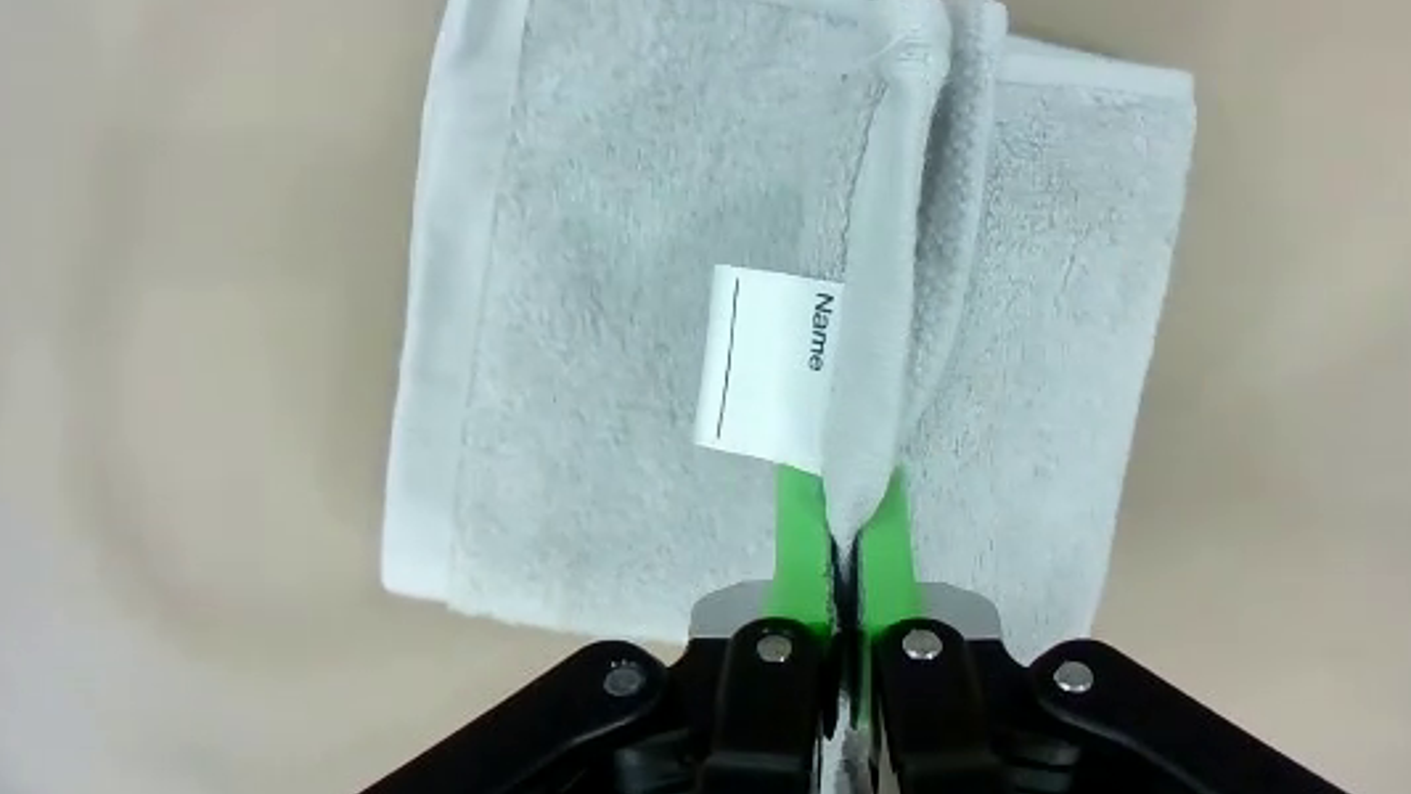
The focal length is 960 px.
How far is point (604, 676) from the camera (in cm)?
9.4
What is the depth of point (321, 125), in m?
0.224
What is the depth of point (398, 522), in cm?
24.7
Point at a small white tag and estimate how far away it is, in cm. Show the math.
Position in the image: (766, 387)
Opposite edges: (755, 457), (779, 273)
Span in pixels = √((779 − 755)² + (457 − 273)²) = 186 px
Physical span ≈ 2.8 cm
Distance from the camera = focal length × physical span ÷ span in pixels = 960 × 2.8 ÷ 186 = 14.5 cm
